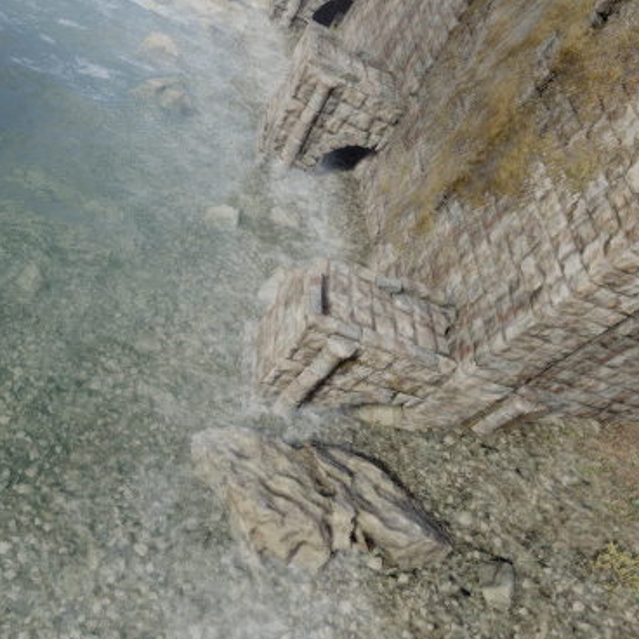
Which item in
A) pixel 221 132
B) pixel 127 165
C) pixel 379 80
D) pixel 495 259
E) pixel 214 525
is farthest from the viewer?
pixel 221 132

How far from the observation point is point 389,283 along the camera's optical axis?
11.9 metres

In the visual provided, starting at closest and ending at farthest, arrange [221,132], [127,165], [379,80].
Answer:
[127,165]
[379,80]
[221,132]

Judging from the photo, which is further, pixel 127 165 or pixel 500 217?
pixel 127 165

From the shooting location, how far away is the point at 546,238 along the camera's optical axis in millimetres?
10936

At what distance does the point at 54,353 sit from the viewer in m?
11.4

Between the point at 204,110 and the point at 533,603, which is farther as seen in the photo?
the point at 204,110

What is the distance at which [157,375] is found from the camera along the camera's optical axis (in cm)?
1190

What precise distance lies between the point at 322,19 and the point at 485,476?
2144 centimetres

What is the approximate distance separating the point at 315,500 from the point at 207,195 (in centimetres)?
1040

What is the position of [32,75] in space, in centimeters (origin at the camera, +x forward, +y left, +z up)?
(1767, 903, 747)

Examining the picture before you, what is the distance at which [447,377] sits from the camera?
11.5 m

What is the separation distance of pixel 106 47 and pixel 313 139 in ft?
27.9

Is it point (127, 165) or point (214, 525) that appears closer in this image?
point (214, 525)

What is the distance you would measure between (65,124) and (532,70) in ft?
41.5

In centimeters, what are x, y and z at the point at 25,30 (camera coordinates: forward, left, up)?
(1899, 985, 944)

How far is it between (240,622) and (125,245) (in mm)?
9702

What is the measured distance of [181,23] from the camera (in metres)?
22.8

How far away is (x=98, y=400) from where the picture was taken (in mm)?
10976

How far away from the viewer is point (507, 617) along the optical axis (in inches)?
402

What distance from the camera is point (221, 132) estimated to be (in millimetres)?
19126

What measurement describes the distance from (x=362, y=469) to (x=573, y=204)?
6.21m

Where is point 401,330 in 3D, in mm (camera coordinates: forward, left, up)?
(11507, -1616, -308)
